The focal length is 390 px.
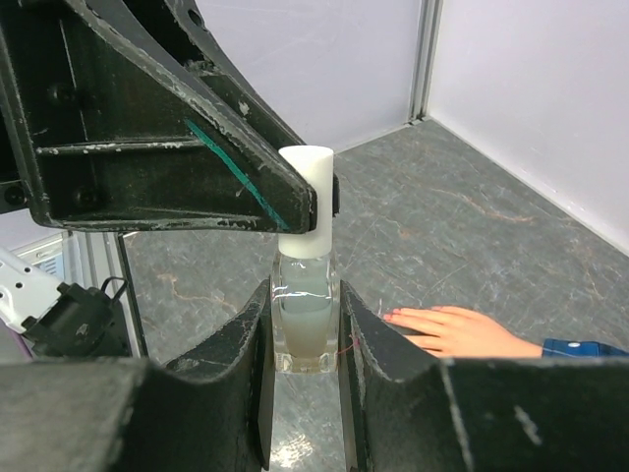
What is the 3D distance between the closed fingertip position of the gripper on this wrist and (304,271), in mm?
39

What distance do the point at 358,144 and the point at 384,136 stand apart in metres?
0.06

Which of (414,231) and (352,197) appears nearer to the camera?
(414,231)

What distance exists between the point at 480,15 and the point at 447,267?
1.530 feet

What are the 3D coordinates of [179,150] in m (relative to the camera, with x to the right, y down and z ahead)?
(-0.038, -0.025, 0.110)

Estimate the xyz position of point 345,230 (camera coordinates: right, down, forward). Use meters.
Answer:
(0.056, -0.011, 0.665)

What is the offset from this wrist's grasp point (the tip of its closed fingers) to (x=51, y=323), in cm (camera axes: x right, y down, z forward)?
(-28.2, 7.3, 26.4)

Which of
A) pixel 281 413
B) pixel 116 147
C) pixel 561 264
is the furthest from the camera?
pixel 561 264

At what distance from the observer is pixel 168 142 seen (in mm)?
108

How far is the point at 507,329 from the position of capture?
1.700 feet

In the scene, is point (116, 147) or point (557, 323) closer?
point (116, 147)

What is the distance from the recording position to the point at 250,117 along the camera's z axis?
0.12 meters

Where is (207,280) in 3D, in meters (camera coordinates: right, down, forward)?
(-0.168, 0.070, 0.616)

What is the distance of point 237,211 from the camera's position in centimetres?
11.1

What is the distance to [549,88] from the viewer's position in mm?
622

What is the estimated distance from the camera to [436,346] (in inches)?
19.19

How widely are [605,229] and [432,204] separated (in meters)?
0.27

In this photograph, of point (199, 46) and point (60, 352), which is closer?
point (199, 46)

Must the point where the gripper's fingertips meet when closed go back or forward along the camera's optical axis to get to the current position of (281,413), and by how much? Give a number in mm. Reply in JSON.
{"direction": "forward", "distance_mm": 321}

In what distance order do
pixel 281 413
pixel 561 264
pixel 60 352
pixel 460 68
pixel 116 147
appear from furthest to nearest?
pixel 460 68 > pixel 561 264 > pixel 281 413 > pixel 60 352 > pixel 116 147

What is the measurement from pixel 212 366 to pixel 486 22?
799 millimetres

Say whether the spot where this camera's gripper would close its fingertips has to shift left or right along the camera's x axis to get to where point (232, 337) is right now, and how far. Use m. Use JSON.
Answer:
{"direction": "left", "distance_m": 0.019}

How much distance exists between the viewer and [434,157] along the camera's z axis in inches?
30.71

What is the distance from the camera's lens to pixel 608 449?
0.03 meters

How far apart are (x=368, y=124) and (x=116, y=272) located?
0.62 m

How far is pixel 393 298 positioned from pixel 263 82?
0.46 metres

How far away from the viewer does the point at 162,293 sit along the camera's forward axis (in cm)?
60.6
